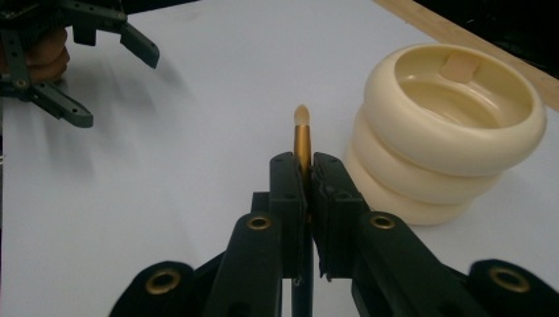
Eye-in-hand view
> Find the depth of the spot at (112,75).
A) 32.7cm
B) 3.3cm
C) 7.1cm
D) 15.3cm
A
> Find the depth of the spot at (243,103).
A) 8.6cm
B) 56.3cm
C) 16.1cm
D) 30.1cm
D
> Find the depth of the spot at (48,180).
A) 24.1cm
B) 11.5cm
A
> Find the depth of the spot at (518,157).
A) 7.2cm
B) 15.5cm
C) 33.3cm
B
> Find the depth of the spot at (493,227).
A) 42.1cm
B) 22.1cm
B
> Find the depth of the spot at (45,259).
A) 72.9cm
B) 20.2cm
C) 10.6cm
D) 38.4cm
B
